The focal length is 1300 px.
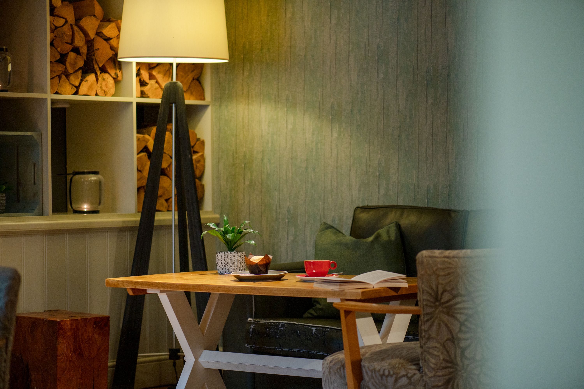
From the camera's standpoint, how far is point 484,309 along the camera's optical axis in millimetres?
3417

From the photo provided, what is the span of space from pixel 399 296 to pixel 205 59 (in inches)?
102

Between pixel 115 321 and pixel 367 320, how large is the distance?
242 cm

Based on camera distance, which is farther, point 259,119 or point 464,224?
point 259,119

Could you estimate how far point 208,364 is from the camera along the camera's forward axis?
5.05 meters

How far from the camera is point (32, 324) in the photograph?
577 cm

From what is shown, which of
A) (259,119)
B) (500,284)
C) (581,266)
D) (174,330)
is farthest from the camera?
(259,119)

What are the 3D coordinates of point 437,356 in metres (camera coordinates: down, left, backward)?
(0.43, -0.39, -3.49)

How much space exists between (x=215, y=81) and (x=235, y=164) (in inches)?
19.3

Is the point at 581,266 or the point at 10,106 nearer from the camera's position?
the point at 581,266

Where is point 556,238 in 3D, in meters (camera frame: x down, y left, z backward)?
(0.09, -0.55, -2.69)

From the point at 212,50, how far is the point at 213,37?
0.23ft

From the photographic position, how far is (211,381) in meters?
5.18

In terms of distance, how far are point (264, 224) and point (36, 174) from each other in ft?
5.02

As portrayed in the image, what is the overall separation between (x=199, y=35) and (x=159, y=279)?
1813mm

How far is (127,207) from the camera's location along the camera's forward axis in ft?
22.8

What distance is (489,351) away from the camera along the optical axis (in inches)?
135

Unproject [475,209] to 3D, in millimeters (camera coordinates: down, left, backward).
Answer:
(66, -824, -5843)

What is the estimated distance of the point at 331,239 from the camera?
589 centimetres

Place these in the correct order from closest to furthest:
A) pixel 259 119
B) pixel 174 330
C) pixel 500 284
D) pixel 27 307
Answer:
pixel 500 284 → pixel 174 330 → pixel 27 307 → pixel 259 119

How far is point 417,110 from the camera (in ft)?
20.5

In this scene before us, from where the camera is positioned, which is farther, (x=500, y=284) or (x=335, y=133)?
(x=335, y=133)

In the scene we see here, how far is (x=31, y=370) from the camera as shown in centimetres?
576
